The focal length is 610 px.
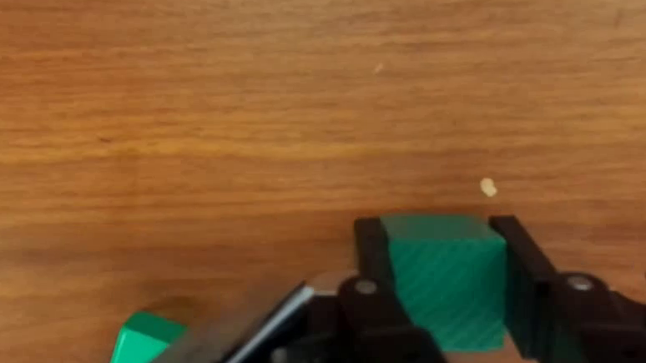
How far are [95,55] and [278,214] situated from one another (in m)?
0.074

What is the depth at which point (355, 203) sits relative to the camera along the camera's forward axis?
191 mm

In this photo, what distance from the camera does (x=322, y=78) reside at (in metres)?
0.186

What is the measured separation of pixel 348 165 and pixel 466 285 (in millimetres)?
54

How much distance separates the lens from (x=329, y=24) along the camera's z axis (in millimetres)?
183

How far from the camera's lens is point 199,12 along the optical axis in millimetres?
186

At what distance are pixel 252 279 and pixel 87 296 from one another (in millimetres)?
56

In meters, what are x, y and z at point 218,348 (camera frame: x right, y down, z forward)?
(-0.018, 0.029, 0.106)

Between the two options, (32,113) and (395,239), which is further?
(32,113)

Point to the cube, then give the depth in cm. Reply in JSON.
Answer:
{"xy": [450, 296], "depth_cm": 15.7}

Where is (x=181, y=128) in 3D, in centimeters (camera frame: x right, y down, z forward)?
(-4.4, -1.6, 19.2)

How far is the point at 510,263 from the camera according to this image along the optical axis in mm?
151

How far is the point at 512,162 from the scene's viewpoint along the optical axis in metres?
0.184

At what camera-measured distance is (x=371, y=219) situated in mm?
176

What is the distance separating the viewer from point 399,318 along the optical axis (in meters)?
0.113

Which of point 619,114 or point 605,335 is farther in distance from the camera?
point 619,114

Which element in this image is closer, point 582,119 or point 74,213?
point 582,119

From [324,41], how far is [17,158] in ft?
0.344
